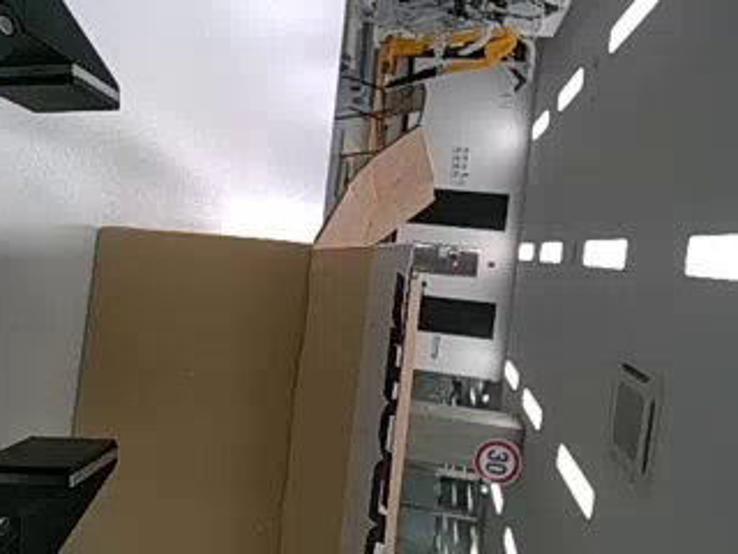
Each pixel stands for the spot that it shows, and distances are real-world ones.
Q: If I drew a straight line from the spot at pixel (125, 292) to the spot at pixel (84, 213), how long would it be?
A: about 0.043 m
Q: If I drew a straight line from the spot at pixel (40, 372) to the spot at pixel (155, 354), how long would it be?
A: about 0.053 m
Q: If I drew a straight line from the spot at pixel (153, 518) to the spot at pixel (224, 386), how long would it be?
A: about 0.076 m
